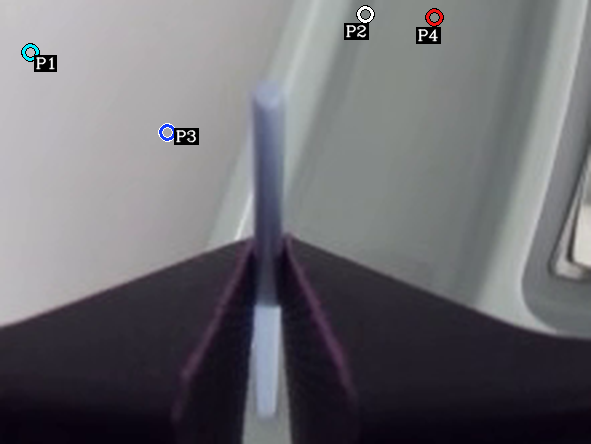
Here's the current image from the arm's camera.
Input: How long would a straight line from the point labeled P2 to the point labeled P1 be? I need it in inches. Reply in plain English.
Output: Around 6.1 in, point to point.
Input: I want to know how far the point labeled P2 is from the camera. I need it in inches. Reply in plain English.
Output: Maybe 9.1 in.
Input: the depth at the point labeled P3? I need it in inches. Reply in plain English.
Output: Close to 9.5 in.
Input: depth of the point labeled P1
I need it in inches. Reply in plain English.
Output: It's about 10.1 in away.
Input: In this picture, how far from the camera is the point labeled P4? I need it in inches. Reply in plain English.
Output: It's 9.0 in away.
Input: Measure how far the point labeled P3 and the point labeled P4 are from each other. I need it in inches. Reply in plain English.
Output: approx 4.7 in
